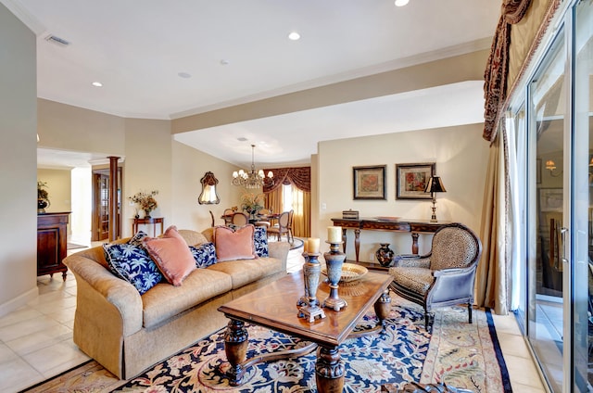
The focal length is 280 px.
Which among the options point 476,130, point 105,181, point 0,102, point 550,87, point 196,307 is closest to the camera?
point 550,87

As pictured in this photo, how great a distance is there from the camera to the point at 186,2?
8.65 ft

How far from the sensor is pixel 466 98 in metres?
3.73

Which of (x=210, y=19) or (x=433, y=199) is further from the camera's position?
(x=433, y=199)

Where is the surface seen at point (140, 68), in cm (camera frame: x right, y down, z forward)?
(-226, -186, 402)

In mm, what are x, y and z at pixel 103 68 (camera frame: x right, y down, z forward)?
(-2820, -1873, 4059)

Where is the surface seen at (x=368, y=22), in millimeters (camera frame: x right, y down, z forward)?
(744, -1801, 2883)

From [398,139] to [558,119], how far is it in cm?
322

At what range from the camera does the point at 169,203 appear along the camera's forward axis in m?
6.73

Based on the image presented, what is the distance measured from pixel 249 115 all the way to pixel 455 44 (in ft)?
11.1

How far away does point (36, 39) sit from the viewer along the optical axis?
3393mm

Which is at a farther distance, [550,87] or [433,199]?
[433,199]

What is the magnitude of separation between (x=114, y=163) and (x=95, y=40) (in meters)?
3.60

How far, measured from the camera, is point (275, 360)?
2.13m

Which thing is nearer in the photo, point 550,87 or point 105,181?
point 550,87

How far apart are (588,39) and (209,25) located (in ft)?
10.1

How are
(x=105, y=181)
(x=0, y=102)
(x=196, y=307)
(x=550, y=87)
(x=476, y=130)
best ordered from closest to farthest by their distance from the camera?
(x=550, y=87) < (x=196, y=307) < (x=0, y=102) < (x=476, y=130) < (x=105, y=181)

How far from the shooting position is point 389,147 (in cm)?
514

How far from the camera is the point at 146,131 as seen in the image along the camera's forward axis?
6.42 metres

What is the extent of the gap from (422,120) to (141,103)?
527cm

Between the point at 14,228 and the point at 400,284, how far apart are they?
4.36m

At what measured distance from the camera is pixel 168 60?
378cm

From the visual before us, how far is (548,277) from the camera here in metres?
2.14
